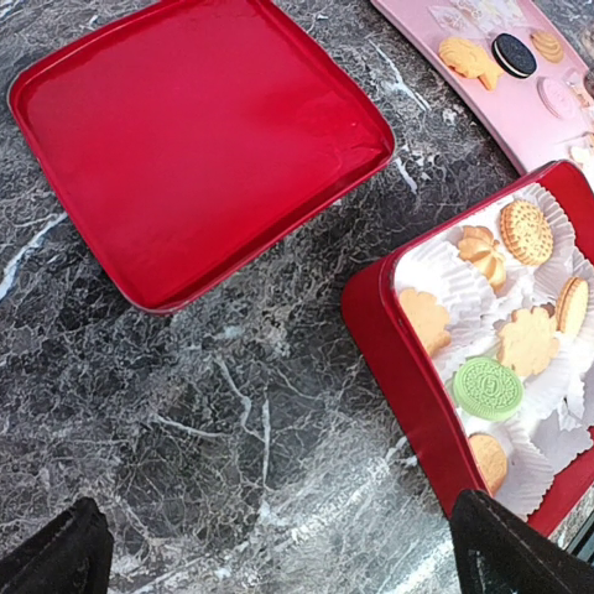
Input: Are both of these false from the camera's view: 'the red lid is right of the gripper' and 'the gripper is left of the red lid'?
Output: Yes.
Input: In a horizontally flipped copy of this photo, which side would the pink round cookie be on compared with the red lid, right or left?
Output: Left.
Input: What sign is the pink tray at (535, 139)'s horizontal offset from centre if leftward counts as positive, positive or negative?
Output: Negative.
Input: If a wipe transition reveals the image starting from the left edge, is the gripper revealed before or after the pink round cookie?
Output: Before.
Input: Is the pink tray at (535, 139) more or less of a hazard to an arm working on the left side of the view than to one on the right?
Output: Less.
